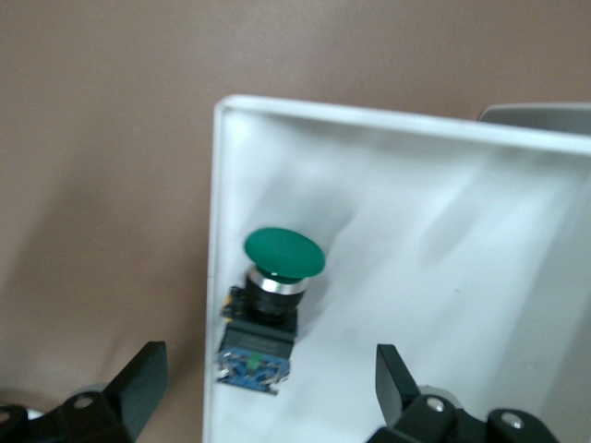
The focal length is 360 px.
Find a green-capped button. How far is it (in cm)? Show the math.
Location: (282, 253)
Edges: (245, 245), (324, 262)
Size in pixels = sqrt((324 - 245)^2 + (262 - 245)^2) = 81 px
Physical size: about 3.8 cm
Distance from the camera = focal length * physical size / size in pixels = 360 * 3.8 / 81 = 16.9 cm
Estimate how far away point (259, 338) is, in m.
0.169
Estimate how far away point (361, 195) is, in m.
0.170
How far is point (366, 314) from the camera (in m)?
0.195
